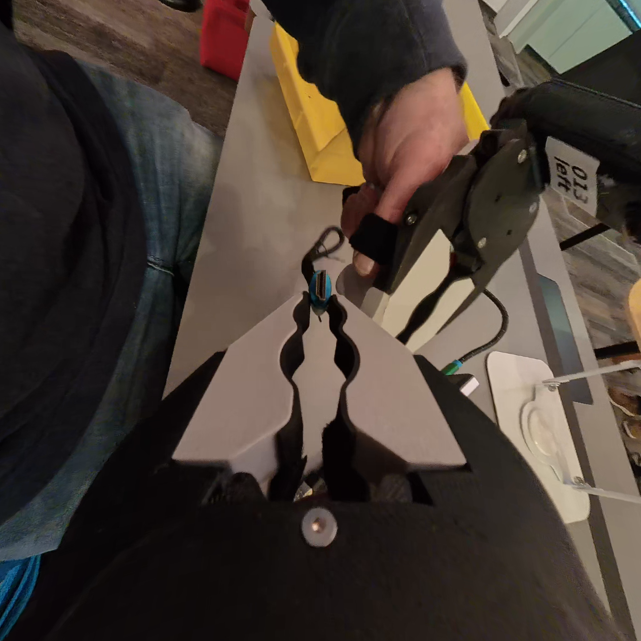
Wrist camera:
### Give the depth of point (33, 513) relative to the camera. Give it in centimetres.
21.3 centimetres

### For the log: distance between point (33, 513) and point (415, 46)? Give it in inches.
15.9 inches

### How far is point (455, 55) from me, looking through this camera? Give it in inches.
7.1 inches

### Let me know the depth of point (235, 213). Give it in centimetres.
32.0 centimetres

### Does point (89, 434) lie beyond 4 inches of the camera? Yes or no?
yes

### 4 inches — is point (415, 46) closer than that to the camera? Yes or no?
no

